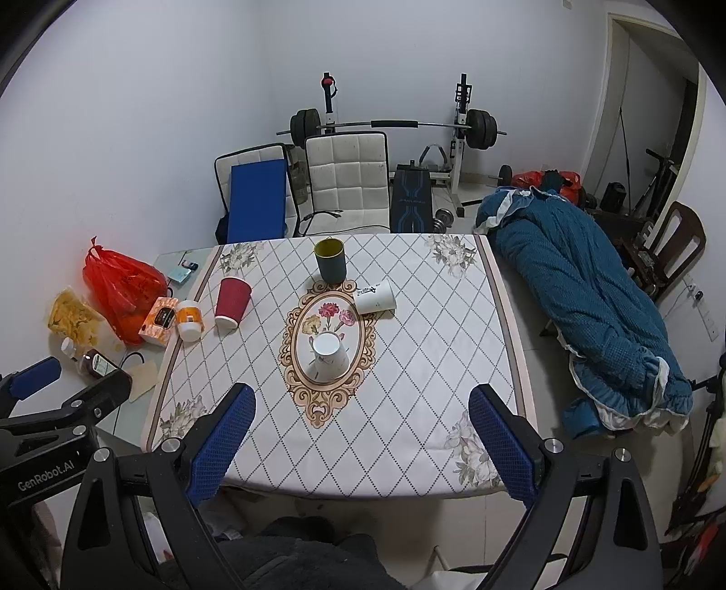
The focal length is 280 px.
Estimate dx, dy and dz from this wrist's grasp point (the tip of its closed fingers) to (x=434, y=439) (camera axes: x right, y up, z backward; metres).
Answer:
(0.142, -0.218, -0.363)

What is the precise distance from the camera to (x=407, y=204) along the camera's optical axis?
1.926 metres

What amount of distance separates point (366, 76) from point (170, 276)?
6.773 feet

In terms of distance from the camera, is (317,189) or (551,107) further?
(551,107)

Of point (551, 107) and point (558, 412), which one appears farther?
point (551, 107)

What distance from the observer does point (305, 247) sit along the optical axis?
0.847 metres

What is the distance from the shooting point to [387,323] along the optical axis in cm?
66.2

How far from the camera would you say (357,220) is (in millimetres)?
1418

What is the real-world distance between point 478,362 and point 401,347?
182 millimetres

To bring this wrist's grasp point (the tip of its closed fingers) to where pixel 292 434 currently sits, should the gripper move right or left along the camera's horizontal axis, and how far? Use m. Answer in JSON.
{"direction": "left", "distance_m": 0.138}

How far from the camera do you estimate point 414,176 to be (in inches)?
82.59

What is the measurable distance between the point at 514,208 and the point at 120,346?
2.084 meters

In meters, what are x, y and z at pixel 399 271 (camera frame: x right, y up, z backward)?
(0.107, 0.103, -0.758)

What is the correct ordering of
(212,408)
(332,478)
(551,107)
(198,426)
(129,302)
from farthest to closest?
(551,107) > (129,302) > (212,408) > (332,478) > (198,426)

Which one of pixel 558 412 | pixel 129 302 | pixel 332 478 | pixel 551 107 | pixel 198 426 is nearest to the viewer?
pixel 198 426

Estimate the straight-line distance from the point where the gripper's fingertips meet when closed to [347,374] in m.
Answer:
0.475

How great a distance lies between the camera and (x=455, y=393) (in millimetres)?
545

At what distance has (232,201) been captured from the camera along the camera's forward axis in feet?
4.171

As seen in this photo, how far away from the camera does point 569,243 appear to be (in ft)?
4.302

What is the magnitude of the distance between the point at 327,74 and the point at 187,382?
2115 millimetres

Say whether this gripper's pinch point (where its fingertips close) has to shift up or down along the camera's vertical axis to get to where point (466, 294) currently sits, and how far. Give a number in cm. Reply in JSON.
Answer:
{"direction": "up", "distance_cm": 7.3}

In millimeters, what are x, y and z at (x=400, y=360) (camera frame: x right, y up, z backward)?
(88, -113, -602)

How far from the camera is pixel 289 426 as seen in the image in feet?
1.733

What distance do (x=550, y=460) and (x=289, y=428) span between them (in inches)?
21.32

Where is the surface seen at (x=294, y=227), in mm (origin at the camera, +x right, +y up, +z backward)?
(-358, 439, -1445)

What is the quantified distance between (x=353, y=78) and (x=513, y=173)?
1.747m

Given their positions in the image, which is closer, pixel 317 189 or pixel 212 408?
pixel 212 408
